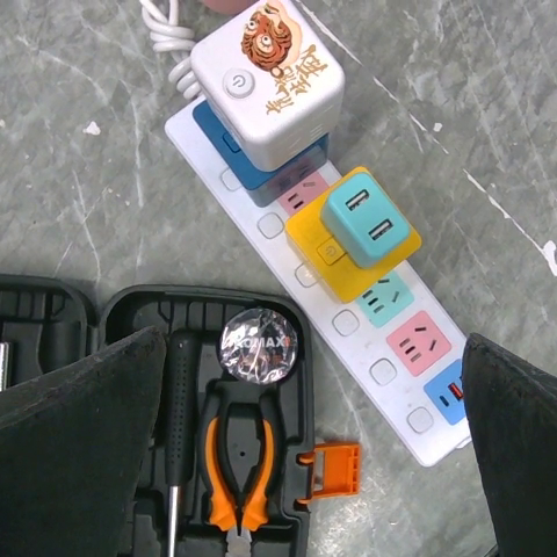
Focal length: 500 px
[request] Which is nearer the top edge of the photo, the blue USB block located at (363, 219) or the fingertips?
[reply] the blue USB block located at (363, 219)
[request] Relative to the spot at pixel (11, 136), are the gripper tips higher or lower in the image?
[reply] lower
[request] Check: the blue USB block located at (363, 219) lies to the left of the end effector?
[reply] no
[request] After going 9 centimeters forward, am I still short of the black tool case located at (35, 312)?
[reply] yes
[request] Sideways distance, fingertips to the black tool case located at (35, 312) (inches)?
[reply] left: 8.1 inches
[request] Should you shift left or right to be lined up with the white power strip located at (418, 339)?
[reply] right
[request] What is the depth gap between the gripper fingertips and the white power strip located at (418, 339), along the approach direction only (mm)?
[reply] 106 millimeters
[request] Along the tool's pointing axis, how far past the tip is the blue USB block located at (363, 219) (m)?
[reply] 0.095 meters
